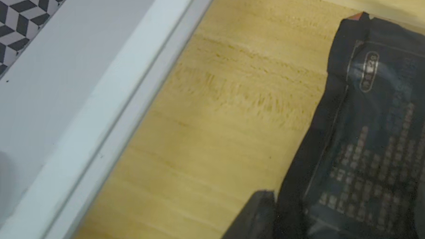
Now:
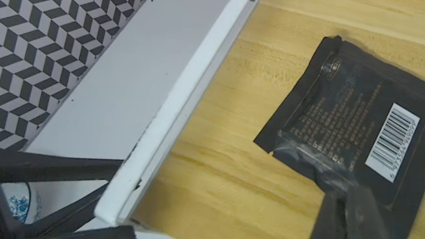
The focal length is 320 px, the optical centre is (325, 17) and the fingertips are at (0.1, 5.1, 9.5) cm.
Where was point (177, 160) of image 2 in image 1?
out of view
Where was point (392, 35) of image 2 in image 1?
out of view
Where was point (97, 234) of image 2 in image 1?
out of view
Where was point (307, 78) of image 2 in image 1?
[329, 98]
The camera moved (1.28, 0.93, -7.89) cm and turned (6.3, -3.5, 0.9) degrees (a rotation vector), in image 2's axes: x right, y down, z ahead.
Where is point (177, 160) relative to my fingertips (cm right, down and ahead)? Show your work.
In image 1: out of view, so can't triangulate
Depth ~ 17.0 cm
Right of the camera ~ -8.0 cm
Down from the camera ~ 7.1 cm
From the fingertips = (right, down, depth) - fingertips = (-8.0, 7.1, 17.0) - (0.1, 5.1, 9.5) = (-8.1, 2.0, 7.5) cm
Would the fingertips close on that exact spot? no
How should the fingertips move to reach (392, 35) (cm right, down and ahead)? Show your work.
In image 1: out of view, so can't triangulate
Depth ~ 20.5 cm
Right of the camera ~ 4.3 cm
Down from the camera ~ 1.0 cm
From the fingertips = (right, down, depth) - fingertips = (4.3, 1.0, 20.5) - (0.1, 5.1, 9.5) = (4.2, -4.1, 11.0) cm
Would the fingertips close on that exact spot? no
